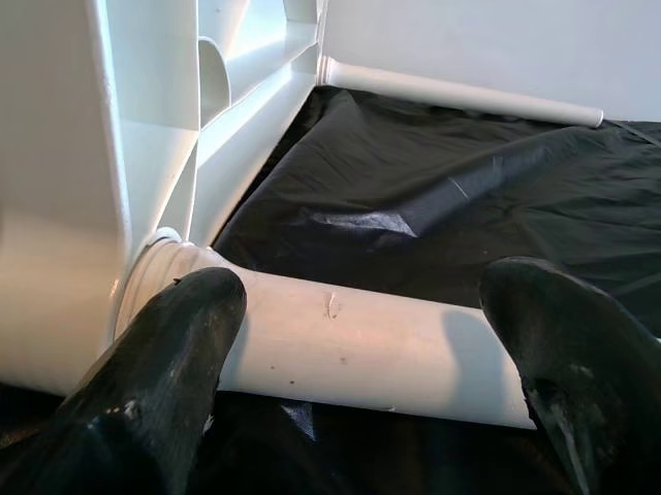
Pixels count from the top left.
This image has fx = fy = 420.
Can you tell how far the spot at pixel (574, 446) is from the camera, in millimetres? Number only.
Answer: 67
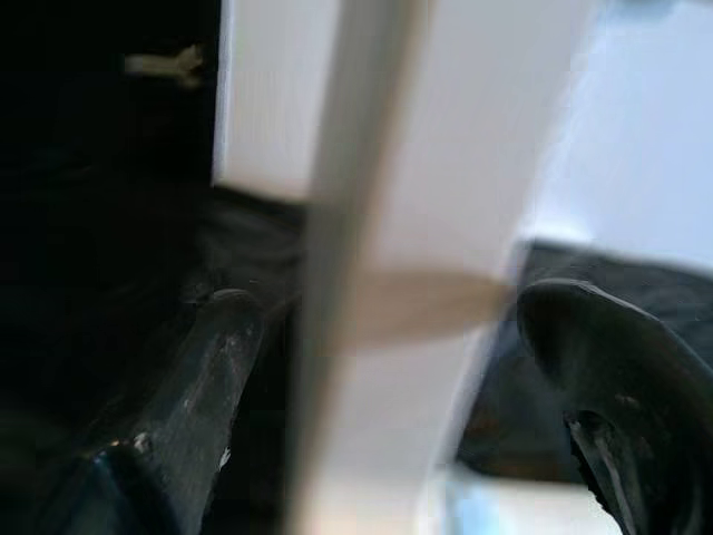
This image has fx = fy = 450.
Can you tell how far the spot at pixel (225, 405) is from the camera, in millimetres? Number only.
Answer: 82
